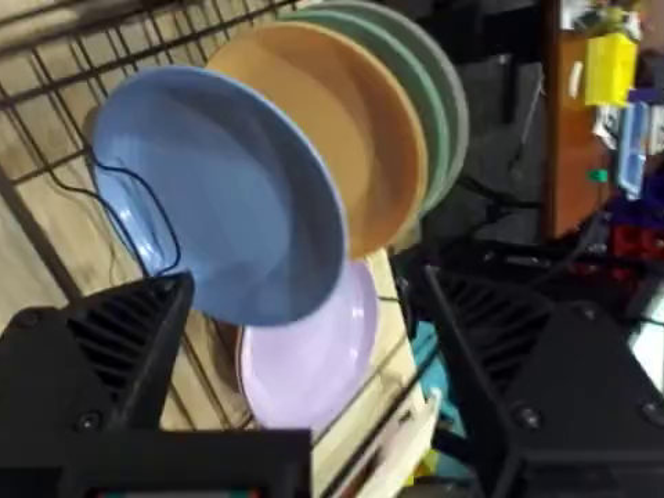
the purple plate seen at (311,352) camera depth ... 478 mm.
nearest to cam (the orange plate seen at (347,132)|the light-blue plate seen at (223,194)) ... The light-blue plate.
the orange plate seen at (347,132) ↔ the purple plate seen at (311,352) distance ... 224 mm.
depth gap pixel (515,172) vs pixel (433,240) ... 533 mm.
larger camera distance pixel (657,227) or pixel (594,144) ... Pixel (657,227).
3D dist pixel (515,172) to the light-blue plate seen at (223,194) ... 2745 mm.
